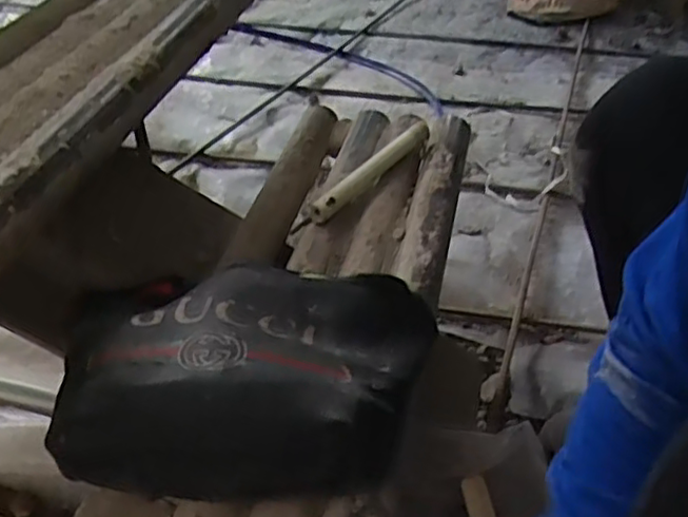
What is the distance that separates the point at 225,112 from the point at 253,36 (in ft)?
0.939

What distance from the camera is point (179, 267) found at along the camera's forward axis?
2.138 ft

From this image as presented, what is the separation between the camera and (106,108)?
521 mm

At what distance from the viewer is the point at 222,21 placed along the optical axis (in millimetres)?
691

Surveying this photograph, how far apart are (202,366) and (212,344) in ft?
0.061

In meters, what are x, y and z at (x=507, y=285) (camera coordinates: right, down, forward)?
(0.223, 0.037, 0.933)

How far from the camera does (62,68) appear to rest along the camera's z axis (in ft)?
1.835

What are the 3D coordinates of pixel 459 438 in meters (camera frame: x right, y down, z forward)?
(0.117, 0.181, 0.686)

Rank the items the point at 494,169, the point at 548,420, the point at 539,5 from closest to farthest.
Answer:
the point at 548,420, the point at 494,169, the point at 539,5

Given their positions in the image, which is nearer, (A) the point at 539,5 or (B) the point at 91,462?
(B) the point at 91,462

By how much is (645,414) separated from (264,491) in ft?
0.757

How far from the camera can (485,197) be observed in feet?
3.460

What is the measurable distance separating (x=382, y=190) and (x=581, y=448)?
337mm

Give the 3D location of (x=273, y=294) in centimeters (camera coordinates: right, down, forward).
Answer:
(-5.1, 2.6, 49.2)

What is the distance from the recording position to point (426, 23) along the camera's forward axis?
4.784ft

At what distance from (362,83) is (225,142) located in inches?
12.65

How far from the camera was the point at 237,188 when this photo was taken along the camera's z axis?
1137 mm

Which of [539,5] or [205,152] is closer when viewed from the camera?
[205,152]

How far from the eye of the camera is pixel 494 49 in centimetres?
138.7

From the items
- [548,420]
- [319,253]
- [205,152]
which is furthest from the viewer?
[205,152]

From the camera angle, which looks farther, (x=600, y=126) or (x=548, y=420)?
(x=548, y=420)

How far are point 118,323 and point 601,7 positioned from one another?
1394 millimetres

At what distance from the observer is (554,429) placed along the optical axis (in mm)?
747
